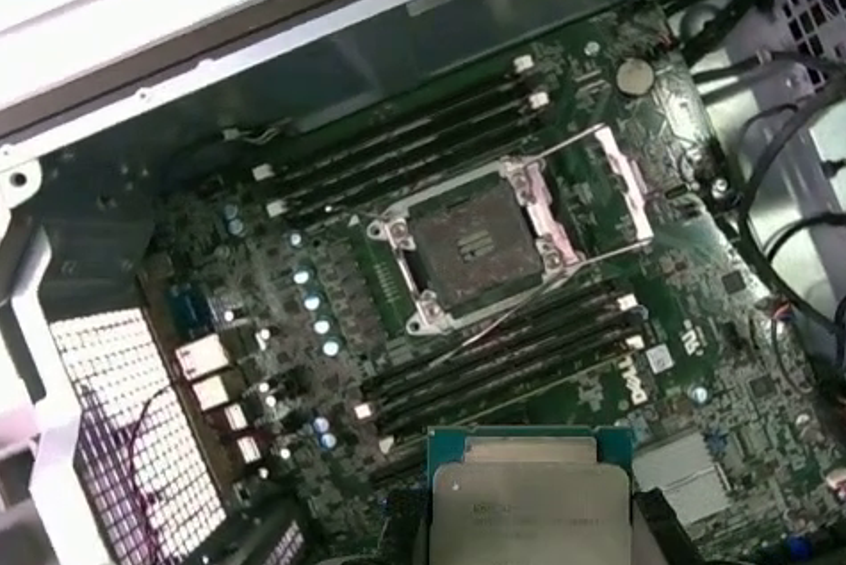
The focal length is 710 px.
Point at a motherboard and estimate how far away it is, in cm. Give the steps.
Location: (494, 246)
Opposite edges: (222, 443), (740, 261)
Apparent size = sqrt((740 - 222)**2 + (443 - 261)**2) = 549 px
Real size ~ 29.0 cm
Depth = focal length * real size / apparent size = 710 * 29.0 / 549 = 37.5 cm
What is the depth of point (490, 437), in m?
0.158
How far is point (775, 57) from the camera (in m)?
0.393
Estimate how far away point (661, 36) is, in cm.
37.5
